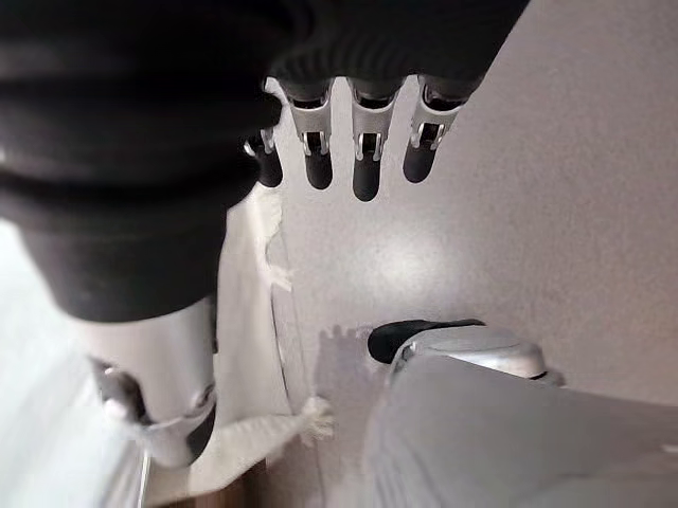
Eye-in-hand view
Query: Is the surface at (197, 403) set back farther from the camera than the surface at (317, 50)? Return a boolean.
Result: True
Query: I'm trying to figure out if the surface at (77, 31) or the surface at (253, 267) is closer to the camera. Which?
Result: The surface at (77, 31)
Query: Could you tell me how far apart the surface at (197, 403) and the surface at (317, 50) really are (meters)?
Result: 0.093 m
